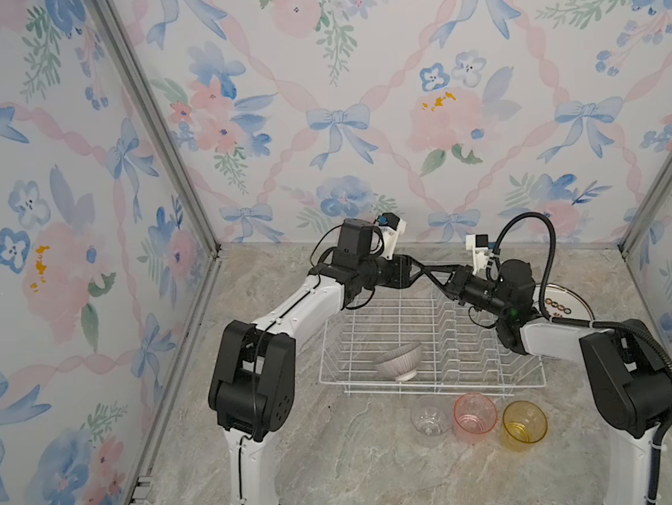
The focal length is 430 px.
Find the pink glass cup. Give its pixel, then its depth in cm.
(474, 419), 90.6 cm
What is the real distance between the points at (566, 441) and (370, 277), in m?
0.522
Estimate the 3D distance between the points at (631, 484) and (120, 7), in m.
1.168
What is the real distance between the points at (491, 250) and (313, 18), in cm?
56.2
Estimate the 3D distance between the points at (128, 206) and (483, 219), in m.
0.852
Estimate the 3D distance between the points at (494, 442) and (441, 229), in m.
0.596
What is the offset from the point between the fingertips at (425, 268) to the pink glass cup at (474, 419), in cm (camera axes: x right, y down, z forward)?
10.2, 31.6, -0.9
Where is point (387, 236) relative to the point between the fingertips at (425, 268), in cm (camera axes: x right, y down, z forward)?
-7.8, -6.0, -5.3
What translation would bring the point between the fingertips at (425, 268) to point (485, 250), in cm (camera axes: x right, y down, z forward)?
12.0, -3.4, -3.4
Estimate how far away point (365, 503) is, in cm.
81.0
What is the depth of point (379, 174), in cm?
109.1
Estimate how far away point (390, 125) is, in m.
0.989
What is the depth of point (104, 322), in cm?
78.9
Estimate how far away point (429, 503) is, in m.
0.811
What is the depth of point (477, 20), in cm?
83.1
